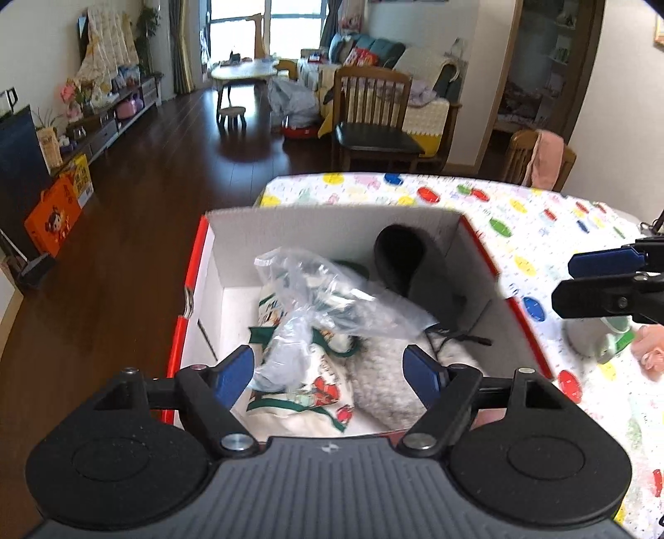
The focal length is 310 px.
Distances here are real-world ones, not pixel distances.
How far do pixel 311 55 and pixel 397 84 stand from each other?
276.7cm

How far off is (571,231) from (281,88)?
220.7cm

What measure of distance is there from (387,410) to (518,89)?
13.537 ft

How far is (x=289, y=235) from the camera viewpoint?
31.9 cm

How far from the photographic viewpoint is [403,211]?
1.032 ft

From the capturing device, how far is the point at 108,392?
2.79 inches

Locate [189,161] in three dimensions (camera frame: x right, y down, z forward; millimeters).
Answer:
(-1052, -877, 2087)

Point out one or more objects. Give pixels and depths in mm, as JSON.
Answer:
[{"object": "wooden chair", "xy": [374, 125], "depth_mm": 1624}, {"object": "cardboard box", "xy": [332, 216], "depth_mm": 310}]

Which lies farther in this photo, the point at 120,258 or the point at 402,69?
the point at 402,69

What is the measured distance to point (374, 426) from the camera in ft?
0.83

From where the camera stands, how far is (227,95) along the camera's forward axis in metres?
3.10

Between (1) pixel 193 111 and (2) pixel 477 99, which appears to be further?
(1) pixel 193 111

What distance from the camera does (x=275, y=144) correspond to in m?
2.33

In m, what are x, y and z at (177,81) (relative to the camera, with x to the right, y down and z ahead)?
(-2.135, -2.762, 3.387)

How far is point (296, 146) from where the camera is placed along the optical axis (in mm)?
2291

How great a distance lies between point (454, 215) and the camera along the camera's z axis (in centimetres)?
32.1

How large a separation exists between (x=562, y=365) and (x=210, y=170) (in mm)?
2215

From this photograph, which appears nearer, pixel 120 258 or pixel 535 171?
pixel 535 171
